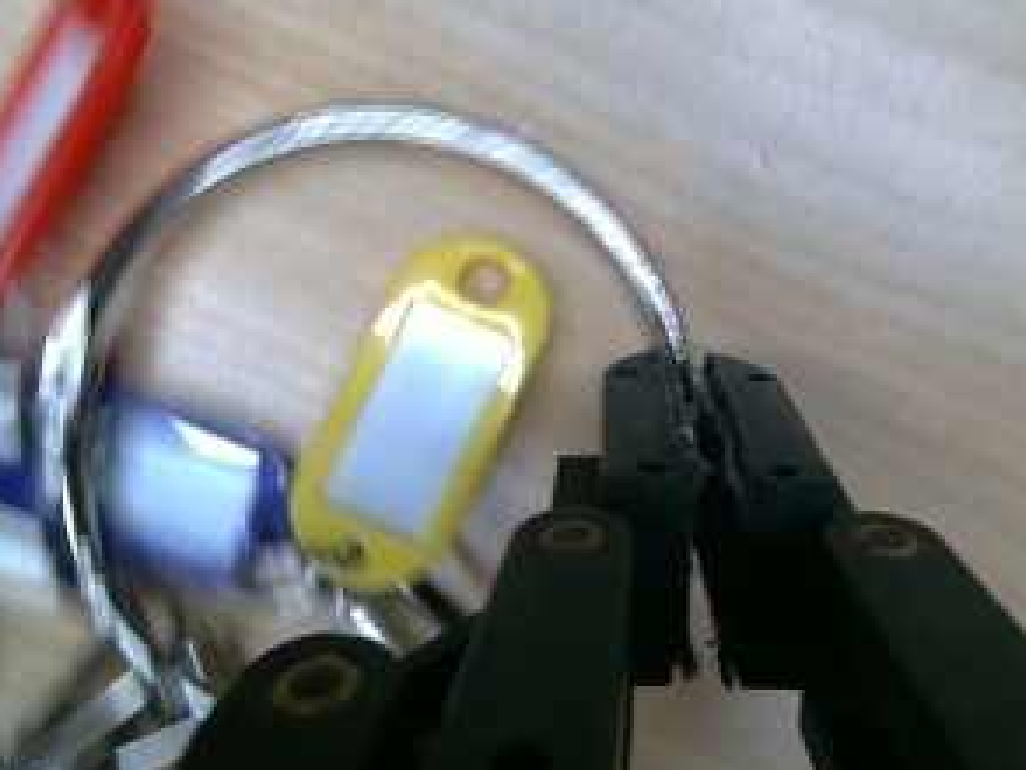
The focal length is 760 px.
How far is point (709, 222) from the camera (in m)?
0.11
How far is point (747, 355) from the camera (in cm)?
11.1
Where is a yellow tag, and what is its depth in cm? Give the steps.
Position in the image: (390, 477)
Edges: (336, 582), (504, 247)
Apparent span = sqrt((504 - 336)^2 + (582 - 247)^2) = 375 px
True span ≈ 5.3 cm
Distance = focal length * true span / apparent span = 760 * 5.3 / 375 = 10.7 cm
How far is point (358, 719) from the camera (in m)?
0.05
